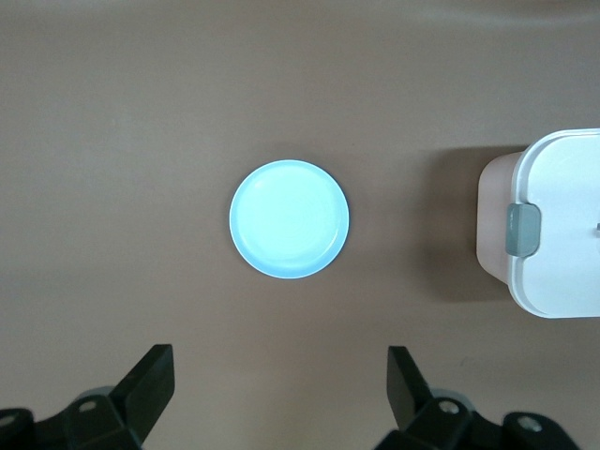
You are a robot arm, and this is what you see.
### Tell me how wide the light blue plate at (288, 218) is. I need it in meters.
0.187 m

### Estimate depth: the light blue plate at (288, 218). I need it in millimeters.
572 mm

